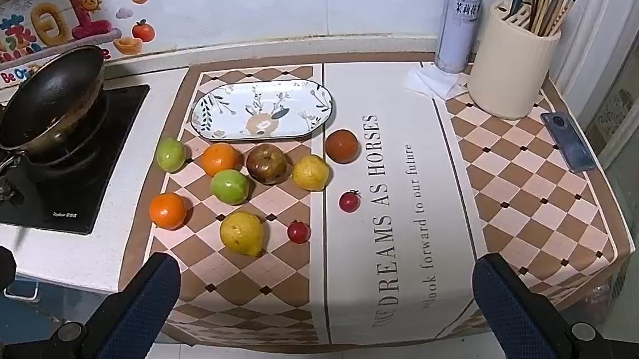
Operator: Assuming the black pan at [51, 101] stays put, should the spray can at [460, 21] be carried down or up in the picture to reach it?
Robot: down
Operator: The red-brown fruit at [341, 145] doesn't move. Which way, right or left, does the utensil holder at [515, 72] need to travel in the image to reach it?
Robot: left
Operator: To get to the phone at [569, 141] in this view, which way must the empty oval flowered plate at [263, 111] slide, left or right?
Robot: right
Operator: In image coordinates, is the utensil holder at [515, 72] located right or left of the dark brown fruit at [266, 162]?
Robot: right
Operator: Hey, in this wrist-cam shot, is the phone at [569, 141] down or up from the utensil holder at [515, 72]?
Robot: down
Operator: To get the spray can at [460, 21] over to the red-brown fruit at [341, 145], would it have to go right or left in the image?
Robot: left
